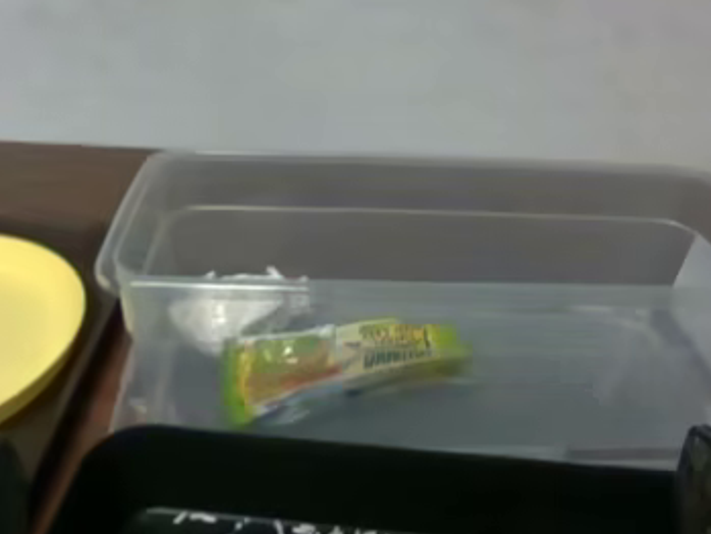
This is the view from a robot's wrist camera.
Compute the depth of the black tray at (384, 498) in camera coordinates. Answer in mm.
273 millimetres
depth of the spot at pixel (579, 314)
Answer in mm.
294 millimetres
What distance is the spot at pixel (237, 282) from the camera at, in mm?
261 millimetres
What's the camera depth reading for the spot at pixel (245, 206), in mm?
362 millimetres
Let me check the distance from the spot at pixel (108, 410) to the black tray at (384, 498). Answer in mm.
143 millimetres
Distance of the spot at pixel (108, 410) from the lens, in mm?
322 millimetres
